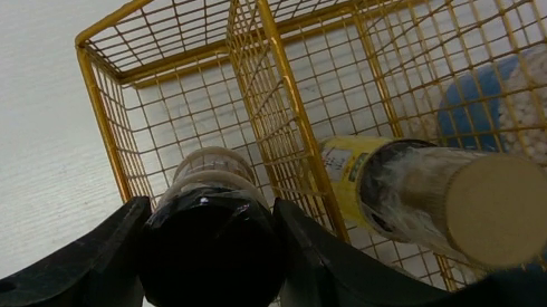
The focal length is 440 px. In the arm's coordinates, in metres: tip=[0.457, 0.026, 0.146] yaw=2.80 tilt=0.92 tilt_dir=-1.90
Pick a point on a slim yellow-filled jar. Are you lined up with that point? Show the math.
Slim yellow-filled jar: at (438, 198)
Where the gripper would land if it went straight down: (210, 207)
Gap right in the image: about 0.058 m
Gap up in the image: about 0.005 m
Image right, in the arm's axes = (cos(yaw), sin(yaw)) = (cos(2.80), sin(2.80)) = (-0.942, 0.335)
Image up, in the arm's axes = (-sin(yaw), cos(yaw)) = (-0.335, -0.942)
Move = gap right * image right + gap up * image up = 0.058 * (-0.942, 0.335) + 0.005 * (-0.335, -0.942) = (-0.056, 0.015) m
Target = tip + move = (0.457, 0.026) + (-0.056, 0.015) = (0.401, 0.041) m
Length of the move = sqrt((-0.056)^2 + 0.015^2) = 0.058 m
Lined up (within 0.02 m)? 0.058 >= 0.02, so no
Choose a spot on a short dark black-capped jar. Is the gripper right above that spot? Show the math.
Short dark black-capped jar: at (212, 249)
Where the gripper would land if it went straight down: (210, 207)
Gap right in the image: about 0.001 m
Gap up in the image: about -0.008 m
Image right, in the arm's axes = (cos(yaw), sin(yaw)) = (cos(2.80), sin(2.80)) = (-0.942, 0.335)
Image up, in the arm's axes = (-sin(yaw), cos(yaw)) = (-0.335, -0.942)
Move = gap right * image right + gap up * image up = 0.001 * (-0.942, 0.335) + (-0.008) * (-0.335, -0.942) = (0.002, 0.008) m
Target = tip + move = (0.457, 0.026) + (0.002, 0.008) = (0.459, 0.034) m
Length of the move = sqrt(0.002^2 + 0.008^2) = 0.008 m
Lined up (within 0.02 m)? 0.008 < 0.02, so yes
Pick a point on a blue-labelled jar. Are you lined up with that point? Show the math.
Blue-labelled jar: at (481, 108)
Where the gripper would land if it went straight down: (210, 207)
Gap right in the image: about 0.108 m
Gap up in the image: about 0.036 m
Image right, in the arm's axes = (cos(yaw), sin(yaw)) = (cos(2.80), sin(2.80)) = (-0.942, 0.335)
Image up, in the arm's axes = (-sin(yaw), cos(yaw)) = (-0.335, -0.942)
Move = gap right * image right + gap up * image up = 0.108 * (-0.942, 0.335) + 0.036 * (-0.335, -0.942) = (-0.114, 0.002) m
Target = tip + move = (0.457, 0.026) + (-0.114, 0.002) = (0.343, 0.028) m
Length of the move = sqrt((-0.114)^2 + 0.002^2) = 0.114 m
Lined up (within 0.02 m)? 0.114 >= 0.02, so no
